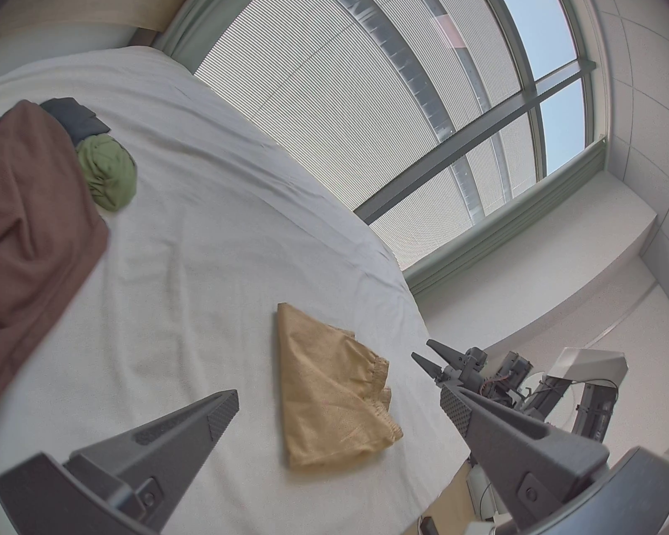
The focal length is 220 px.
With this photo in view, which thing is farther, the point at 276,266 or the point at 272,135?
the point at 272,135

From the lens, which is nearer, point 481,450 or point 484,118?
point 481,450

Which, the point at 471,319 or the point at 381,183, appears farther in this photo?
the point at 471,319

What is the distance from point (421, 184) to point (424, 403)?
4.311ft

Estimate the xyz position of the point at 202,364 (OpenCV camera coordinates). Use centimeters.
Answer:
(-16.0, 11.4, 21.9)

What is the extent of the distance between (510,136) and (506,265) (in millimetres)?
1126

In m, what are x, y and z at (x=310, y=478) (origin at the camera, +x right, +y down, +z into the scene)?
(-0.033, 0.285, 0.214)

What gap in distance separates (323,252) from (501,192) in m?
1.833

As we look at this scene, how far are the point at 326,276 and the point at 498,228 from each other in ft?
6.069

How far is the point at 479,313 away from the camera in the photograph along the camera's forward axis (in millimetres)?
1736

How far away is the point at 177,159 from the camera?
360mm

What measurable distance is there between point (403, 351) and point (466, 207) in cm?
146.6

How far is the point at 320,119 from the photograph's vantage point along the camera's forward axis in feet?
3.597

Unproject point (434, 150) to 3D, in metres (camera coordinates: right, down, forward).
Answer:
(0.686, -0.819, 1.331)

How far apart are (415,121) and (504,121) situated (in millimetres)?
642

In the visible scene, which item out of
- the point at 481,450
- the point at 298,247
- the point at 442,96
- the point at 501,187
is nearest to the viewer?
the point at 481,450

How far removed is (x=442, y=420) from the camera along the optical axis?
24.90 inches

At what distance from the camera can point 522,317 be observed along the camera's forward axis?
1473 millimetres

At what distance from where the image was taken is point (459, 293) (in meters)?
1.918

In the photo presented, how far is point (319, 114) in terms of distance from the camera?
107.2 cm

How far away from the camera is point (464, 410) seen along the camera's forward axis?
0.068 meters

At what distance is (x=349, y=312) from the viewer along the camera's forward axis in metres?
0.564

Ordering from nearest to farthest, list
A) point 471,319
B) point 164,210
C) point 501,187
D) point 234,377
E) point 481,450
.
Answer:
point 481,450, point 234,377, point 164,210, point 501,187, point 471,319
